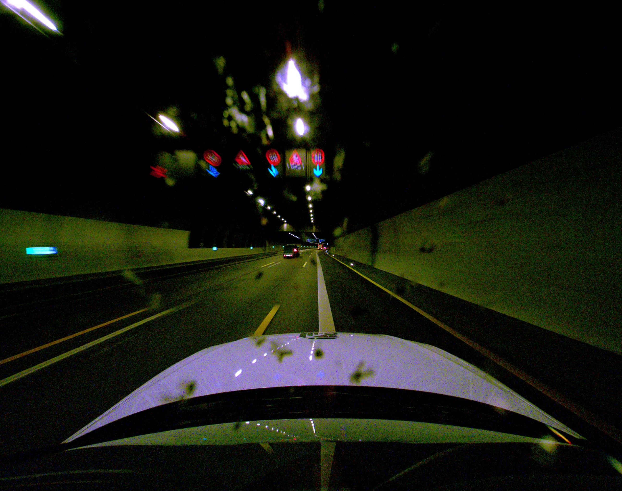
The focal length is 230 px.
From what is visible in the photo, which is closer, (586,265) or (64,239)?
(586,265)

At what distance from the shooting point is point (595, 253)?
11.5 feet

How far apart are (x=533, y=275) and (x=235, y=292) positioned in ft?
25.3

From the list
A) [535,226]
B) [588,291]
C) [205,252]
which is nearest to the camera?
[588,291]

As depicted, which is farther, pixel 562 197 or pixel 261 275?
pixel 261 275

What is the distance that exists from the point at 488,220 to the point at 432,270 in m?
3.09

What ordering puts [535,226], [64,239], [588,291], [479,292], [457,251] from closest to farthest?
1. [588,291]
2. [535,226]
3. [479,292]
4. [457,251]
5. [64,239]

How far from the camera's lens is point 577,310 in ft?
11.9

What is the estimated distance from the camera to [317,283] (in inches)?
387

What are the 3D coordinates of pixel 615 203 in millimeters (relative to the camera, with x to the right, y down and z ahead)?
(4194, -556, 3254)

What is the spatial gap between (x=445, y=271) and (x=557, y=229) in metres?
3.65

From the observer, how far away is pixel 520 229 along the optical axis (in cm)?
477

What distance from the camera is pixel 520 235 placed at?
15.7 feet

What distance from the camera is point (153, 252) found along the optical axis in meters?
18.1

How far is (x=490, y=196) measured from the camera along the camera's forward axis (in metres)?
5.41

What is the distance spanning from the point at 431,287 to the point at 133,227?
18437mm

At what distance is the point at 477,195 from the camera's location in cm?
579

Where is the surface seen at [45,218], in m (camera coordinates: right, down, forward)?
(-12.42, -1.19, 10.70)

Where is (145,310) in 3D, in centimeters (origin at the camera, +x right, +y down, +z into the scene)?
(-423, 162, 579)

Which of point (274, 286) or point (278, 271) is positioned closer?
point (274, 286)

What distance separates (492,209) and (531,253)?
1325 millimetres

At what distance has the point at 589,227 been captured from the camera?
357 cm

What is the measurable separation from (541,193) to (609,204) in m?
1.00
